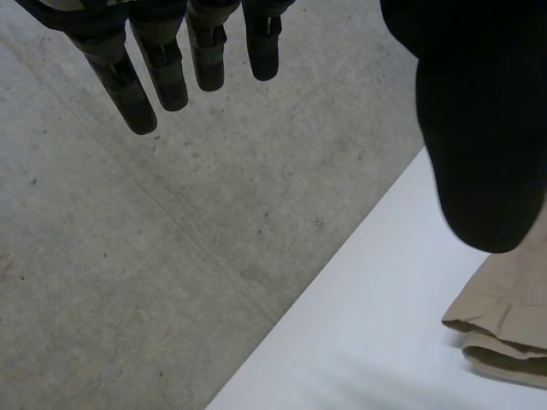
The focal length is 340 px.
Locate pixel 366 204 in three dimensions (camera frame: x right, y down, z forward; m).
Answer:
(0.217, -0.008, 0.793)

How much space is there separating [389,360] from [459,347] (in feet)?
0.249

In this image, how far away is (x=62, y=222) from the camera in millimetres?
571

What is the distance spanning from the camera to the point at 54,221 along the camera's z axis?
22.29 inches

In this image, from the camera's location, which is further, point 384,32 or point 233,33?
point 384,32

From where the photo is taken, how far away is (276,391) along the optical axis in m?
0.460

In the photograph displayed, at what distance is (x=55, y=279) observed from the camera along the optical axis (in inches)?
21.70

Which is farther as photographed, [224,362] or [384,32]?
[384,32]

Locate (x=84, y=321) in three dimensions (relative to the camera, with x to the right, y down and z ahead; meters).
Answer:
(-0.317, 0.190, 0.555)

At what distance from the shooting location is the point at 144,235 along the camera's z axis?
24.13 inches

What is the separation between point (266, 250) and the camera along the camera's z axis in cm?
68.8

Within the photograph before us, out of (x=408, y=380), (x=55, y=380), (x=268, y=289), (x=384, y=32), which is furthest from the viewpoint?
(x=384, y=32)

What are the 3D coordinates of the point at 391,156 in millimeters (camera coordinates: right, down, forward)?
(297, -130, 848)

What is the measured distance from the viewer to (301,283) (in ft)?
2.301

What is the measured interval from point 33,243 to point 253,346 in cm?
42.4

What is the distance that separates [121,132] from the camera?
632 millimetres

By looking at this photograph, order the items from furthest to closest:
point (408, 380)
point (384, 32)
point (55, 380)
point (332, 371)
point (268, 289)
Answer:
point (384, 32) > point (268, 289) > point (55, 380) > point (332, 371) > point (408, 380)

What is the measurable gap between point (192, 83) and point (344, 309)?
0.533m

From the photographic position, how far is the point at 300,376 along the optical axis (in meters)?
0.447

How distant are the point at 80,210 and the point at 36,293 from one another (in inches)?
5.87

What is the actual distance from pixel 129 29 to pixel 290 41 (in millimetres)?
358

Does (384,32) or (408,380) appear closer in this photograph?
(408,380)

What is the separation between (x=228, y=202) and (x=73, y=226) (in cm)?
27.9
